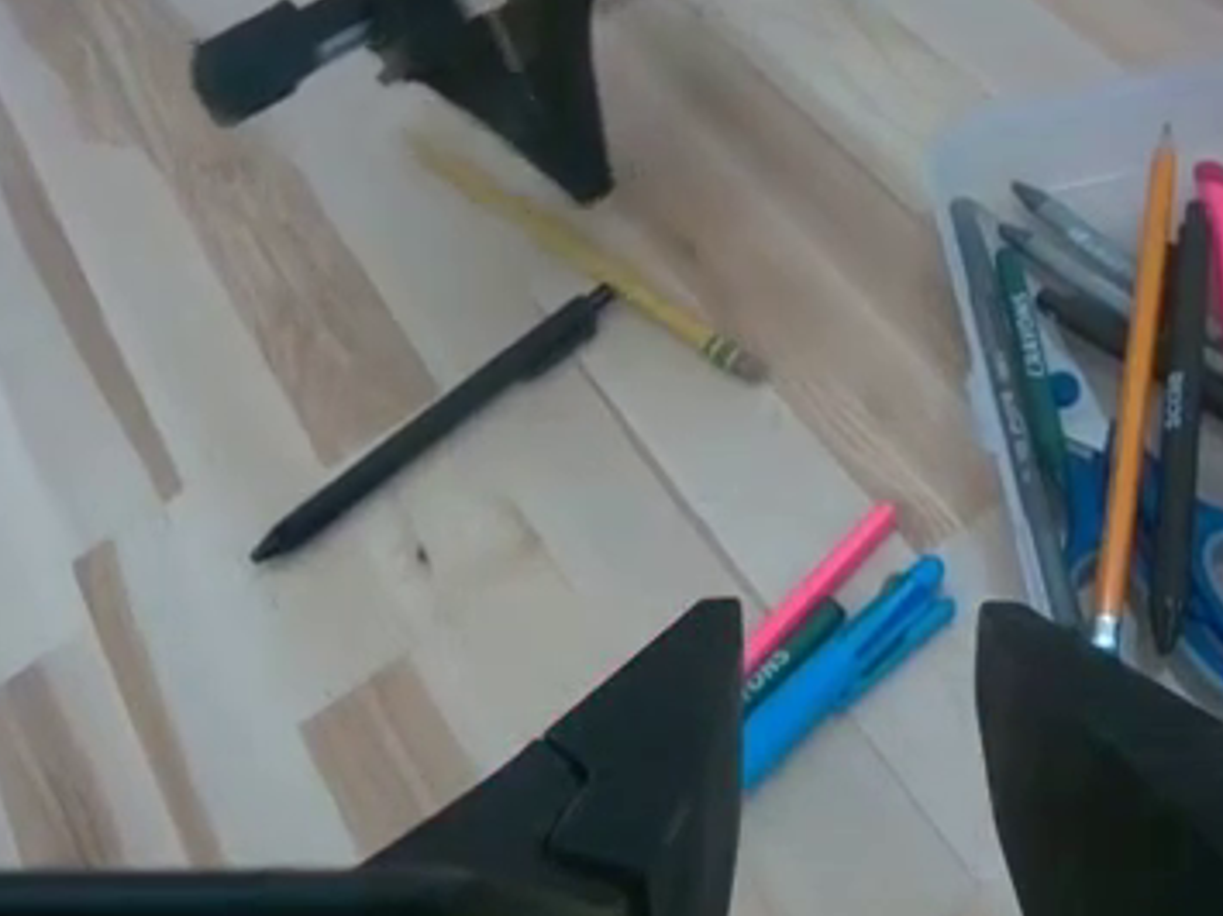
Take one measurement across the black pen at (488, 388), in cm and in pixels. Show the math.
Physical span ≈ 14.6 cm
Edge pixels: (256, 563), (614, 295)
Apparent span = √((614 − 256)² + (563 − 295)²) = 447 px
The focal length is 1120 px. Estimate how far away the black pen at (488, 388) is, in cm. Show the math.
Distance from the camera = focal length × physical span ÷ apparent span = 1120 × 14.6 ÷ 447 = 36.6 cm
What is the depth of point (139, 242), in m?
0.43
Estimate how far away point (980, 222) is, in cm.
37.0
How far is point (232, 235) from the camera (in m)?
0.43
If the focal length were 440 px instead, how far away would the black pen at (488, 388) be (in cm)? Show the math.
Distance from the camera = focal length × physical span ÷ apparent span = 440 × 14.6 ÷ 447 = 14.4 cm
